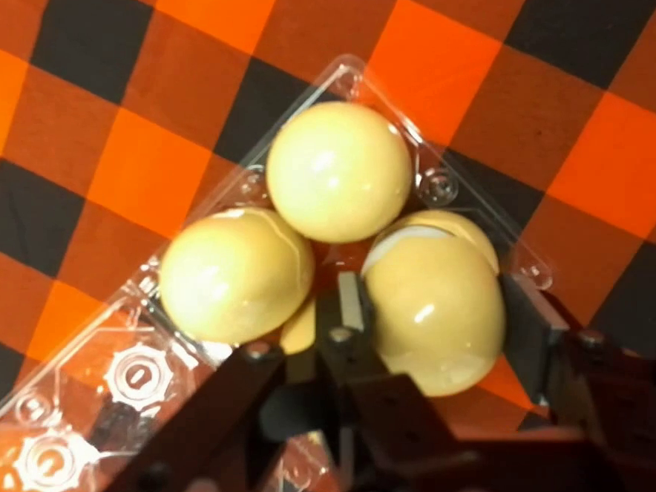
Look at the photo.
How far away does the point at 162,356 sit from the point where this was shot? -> Maybe 23.5 cm.
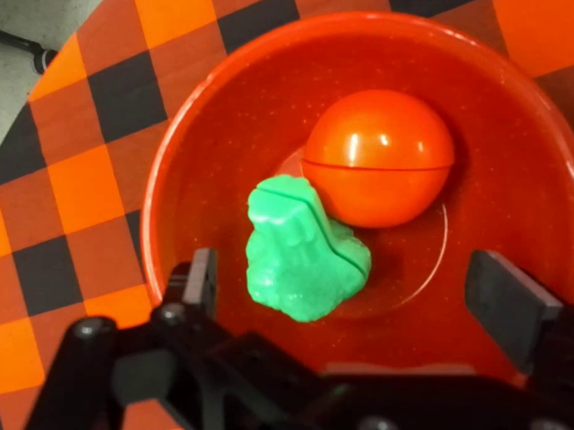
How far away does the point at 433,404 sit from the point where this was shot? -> Maybe 9.0 cm.
